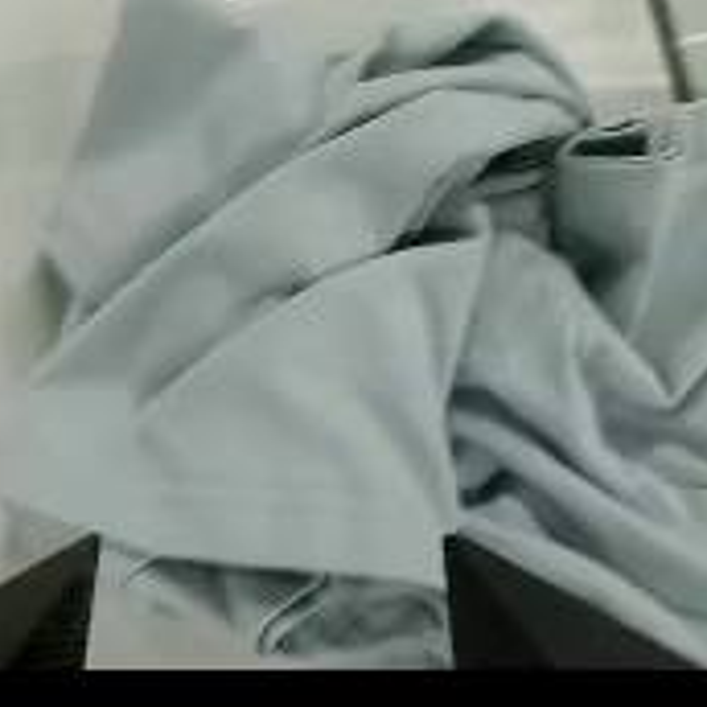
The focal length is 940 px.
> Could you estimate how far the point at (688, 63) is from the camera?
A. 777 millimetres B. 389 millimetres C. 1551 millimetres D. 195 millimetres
B
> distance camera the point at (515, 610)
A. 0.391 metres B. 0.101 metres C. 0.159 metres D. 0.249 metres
C
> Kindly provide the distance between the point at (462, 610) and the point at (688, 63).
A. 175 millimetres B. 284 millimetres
B
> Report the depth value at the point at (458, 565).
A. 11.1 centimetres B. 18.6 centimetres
B
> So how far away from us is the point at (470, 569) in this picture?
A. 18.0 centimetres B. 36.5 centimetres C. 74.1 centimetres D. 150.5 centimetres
A
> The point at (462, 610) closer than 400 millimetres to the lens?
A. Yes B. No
A
